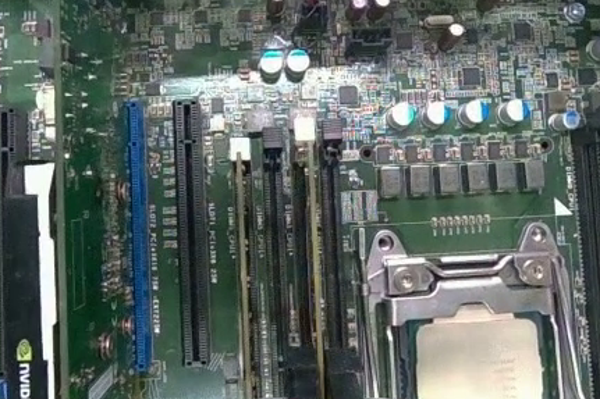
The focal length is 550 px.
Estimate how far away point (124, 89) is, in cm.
18.1
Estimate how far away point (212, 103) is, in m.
0.198
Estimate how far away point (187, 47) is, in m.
0.199
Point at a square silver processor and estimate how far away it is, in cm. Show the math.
Pixel: (482, 369)
Edges: (416, 367), (541, 365)
Span in pixels = sqrt((541 - 416)^2 + (367 - 365)^2) = 125 px
True span: about 4.4 cm
Distance = focal length * true span / span in pixels = 550 * 4.4 / 125 = 19.4 cm
